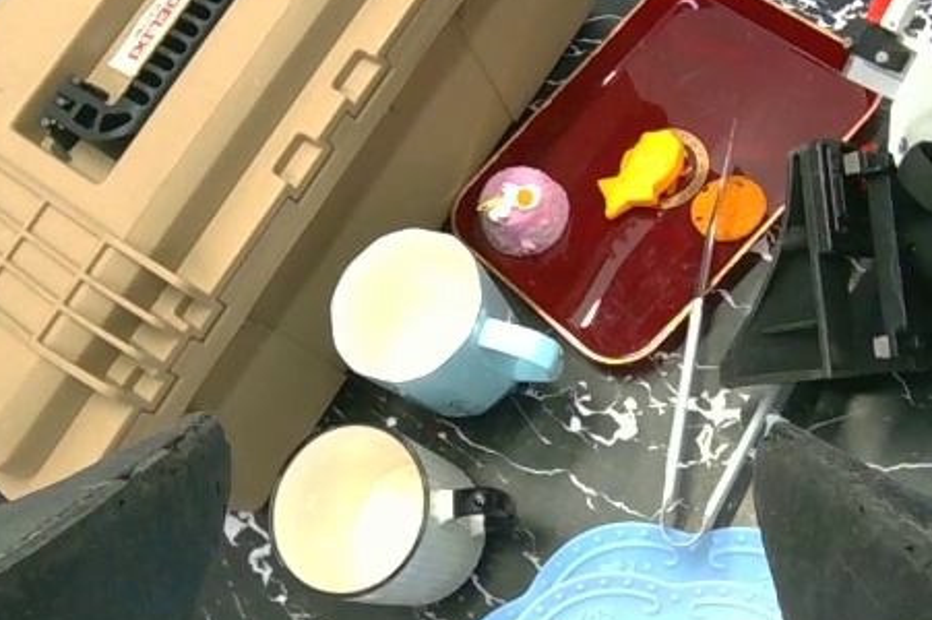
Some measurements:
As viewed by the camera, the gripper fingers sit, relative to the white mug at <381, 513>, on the right.
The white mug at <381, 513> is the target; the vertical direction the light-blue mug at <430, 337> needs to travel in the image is down.
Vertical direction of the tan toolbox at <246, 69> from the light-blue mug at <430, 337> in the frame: up
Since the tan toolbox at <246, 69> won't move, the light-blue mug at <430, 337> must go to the left in the image to meet it.
